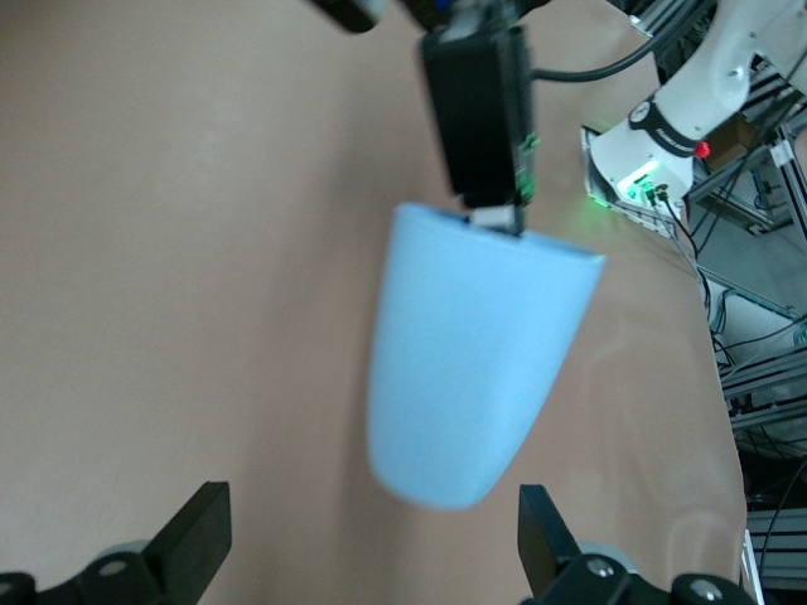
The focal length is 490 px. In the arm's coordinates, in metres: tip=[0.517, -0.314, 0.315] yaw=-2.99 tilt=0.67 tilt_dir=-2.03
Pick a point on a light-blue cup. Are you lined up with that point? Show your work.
Light-blue cup: at (483, 308)
Where the gripper would land if it went straight down: (249, 522)
Gap right in the image ~ 0.056 m
Gap up in the image ~ 0.083 m
Image right, in the arm's axes = (cos(yaw), sin(yaw)) = (cos(-2.99), sin(-2.99)) = (-0.989, -0.151)
Image up, in the arm's axes = (-sin(yaw), cos(yaw)) = (0.151, -0.989)
Move = gap right * image right + gap up * image up = 0.056 * (-0.989, -0.151) + 0.083 * (0.151, -0.989) = (-0.043, -0.091) m
Goal = tip + move = (0.517, -0.314) + (-0.043, -0.091) = (0.474, -0.405) m
Distance to move = sqrt((-0.043)**2 + (-0.091)**2) = 0.101 m
Lined up (within 0.02 m)? 0.101 >= 0.02, so no
